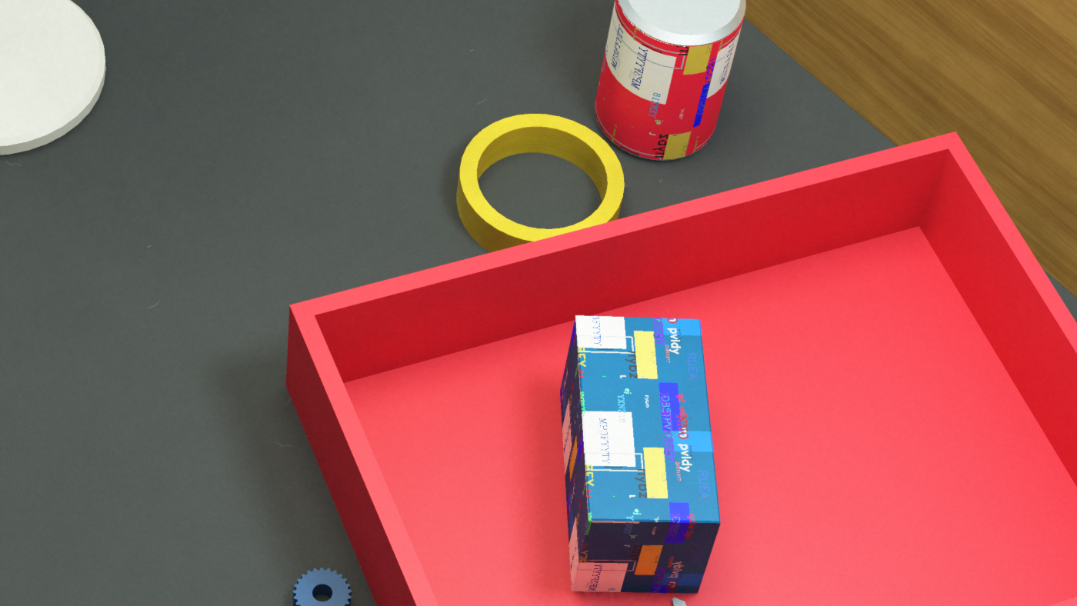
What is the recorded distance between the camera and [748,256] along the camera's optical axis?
4.614 feet

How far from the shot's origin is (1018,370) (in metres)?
1.387

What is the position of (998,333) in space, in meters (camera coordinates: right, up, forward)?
(0.261, -0.017, 1.397)

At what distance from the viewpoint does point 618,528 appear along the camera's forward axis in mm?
1233

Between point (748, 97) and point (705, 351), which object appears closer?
point (705, 351)

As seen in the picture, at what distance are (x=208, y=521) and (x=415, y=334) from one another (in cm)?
15.1

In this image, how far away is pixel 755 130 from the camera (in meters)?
1.490

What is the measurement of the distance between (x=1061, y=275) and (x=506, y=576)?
764 millimetres

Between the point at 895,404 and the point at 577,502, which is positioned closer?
the point at 577,502

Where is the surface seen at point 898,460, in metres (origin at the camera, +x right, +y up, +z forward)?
(0.198, -0.087, 1.355)

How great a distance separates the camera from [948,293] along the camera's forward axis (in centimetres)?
142.8

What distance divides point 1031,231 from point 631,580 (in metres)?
0.735

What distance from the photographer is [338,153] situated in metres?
1.444

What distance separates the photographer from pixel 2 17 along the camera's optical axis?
1.459 m

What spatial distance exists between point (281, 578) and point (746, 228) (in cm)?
32.8

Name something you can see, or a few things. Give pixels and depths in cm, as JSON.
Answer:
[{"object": "box", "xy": [638, 455], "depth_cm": 125.1}]

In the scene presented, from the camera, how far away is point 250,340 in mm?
1359

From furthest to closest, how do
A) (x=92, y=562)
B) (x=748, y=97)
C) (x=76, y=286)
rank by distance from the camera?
(x=748, y=97), (x=76, y=286), (x=92, y=562)
